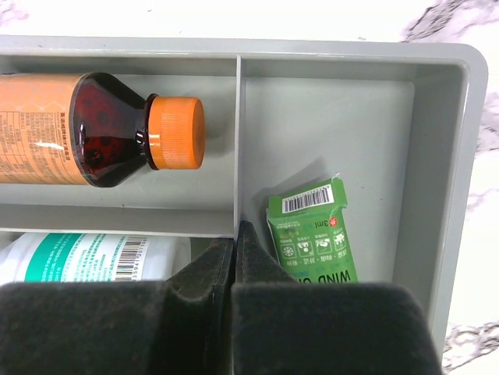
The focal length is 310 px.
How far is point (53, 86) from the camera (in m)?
0.108
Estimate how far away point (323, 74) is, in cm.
13.1
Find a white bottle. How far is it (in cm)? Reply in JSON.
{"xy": [39, 257], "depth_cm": 12.2}
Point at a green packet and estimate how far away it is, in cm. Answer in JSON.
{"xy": [306, 223], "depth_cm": 13.7}
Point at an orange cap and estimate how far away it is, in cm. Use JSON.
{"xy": [177, 133], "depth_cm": 11.5}
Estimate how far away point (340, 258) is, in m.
0.135
